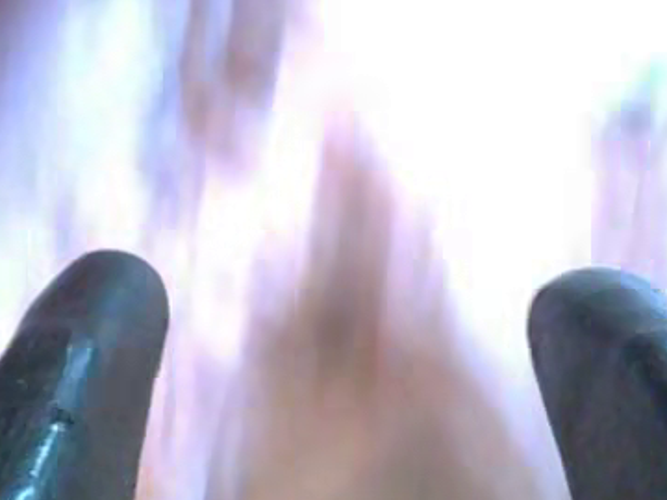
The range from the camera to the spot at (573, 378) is 9.2 cm.
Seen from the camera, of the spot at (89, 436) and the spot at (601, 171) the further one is the spot at (601, 171).
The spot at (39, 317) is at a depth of 7.9 cm.
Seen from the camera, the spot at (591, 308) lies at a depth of 8.9 cm.
